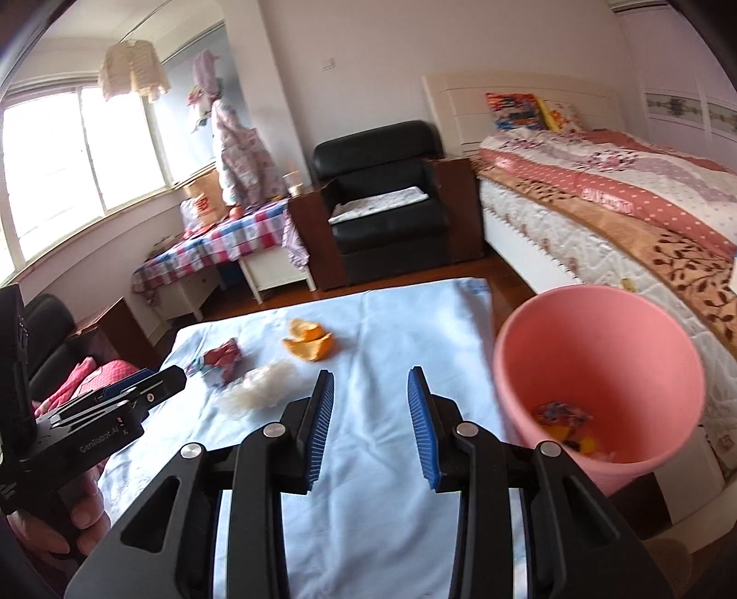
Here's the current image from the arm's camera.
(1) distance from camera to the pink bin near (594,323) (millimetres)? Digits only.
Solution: 267
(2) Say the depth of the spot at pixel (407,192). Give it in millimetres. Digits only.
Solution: 1458
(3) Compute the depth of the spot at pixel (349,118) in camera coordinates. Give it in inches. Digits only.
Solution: 66.1
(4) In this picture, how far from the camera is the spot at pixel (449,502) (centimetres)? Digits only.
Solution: 16.5
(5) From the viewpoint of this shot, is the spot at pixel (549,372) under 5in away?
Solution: no
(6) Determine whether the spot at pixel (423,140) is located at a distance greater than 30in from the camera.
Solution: yes
